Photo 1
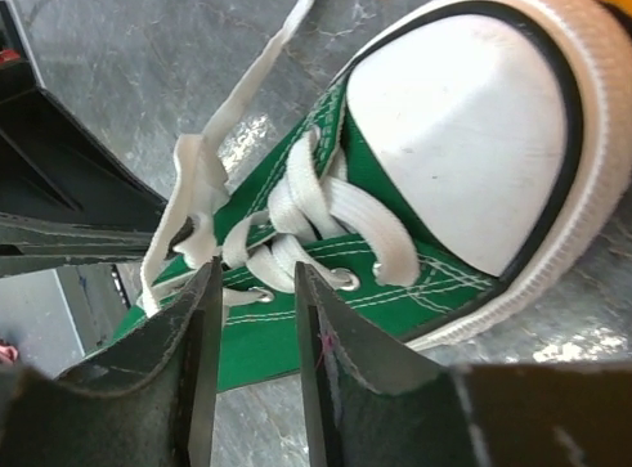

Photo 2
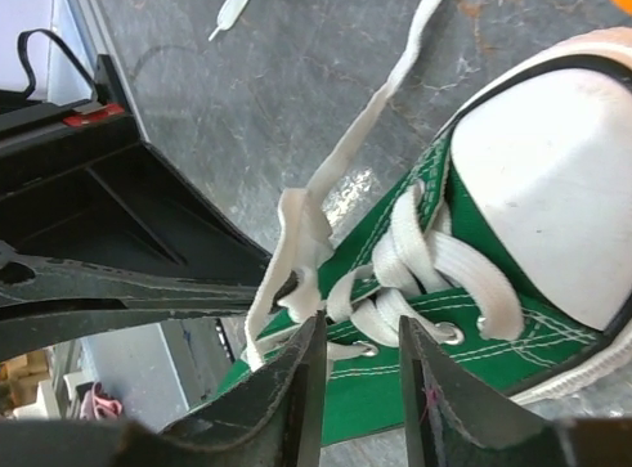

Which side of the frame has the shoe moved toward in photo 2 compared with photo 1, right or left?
Right.

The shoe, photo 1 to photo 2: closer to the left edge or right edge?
Right edge.

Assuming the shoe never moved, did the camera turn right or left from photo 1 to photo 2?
Left.

